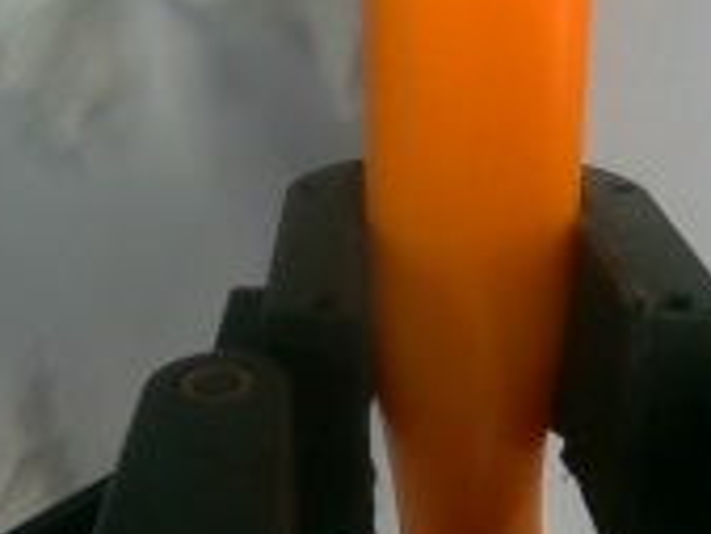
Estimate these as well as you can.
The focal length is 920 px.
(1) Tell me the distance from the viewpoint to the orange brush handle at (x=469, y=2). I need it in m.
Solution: 0.081 meters.
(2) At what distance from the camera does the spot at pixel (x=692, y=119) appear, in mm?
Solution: 164 millimeters.
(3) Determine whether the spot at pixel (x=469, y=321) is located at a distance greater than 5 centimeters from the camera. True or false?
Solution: True.
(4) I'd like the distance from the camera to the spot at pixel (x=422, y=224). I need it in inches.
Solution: 3.5 inches.
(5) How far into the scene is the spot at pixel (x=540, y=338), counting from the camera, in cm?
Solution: 9.3 centimeters.
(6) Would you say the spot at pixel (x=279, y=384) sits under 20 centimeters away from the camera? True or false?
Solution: True.
